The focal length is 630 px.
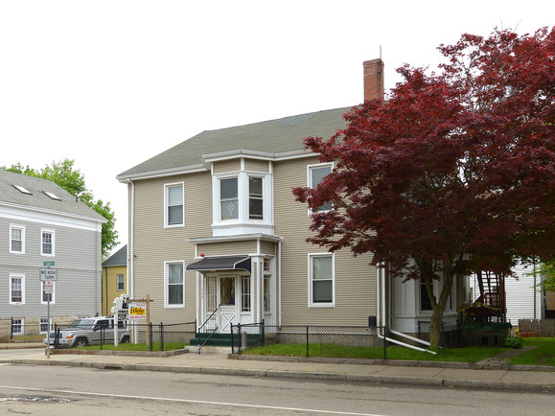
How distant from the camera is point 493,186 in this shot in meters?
16.0

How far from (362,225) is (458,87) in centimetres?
477

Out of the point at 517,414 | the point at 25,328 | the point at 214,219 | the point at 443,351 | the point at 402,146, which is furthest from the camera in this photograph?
the point at 25,328

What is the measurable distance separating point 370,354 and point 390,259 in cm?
322

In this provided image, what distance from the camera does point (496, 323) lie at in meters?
23.4

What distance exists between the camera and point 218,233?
23450 mm

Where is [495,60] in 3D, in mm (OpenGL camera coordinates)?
(6156, 4163, -17702)

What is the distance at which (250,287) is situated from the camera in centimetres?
2246

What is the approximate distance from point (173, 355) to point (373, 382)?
834cm

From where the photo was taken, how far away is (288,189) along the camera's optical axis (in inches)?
921

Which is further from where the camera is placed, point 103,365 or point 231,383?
point 103,365

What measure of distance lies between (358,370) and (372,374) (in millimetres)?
825

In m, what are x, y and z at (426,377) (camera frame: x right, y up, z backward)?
(3.64, -4.15, -15.34)

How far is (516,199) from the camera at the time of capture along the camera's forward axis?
15.5 meters

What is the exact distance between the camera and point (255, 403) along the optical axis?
40.0 feet

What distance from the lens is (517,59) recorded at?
56.3 feet

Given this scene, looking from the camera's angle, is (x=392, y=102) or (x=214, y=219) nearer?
(x=392, y=102)

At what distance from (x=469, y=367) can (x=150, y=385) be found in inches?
328

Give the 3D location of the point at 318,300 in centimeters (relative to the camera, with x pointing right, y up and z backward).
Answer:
(149, -335, -2268)

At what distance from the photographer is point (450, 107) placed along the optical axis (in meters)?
15.4

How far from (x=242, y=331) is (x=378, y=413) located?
11.7 m

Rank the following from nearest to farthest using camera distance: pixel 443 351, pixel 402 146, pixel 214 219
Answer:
1. pixel 402 146
2. pixel 443 351
3. pixel 214 219
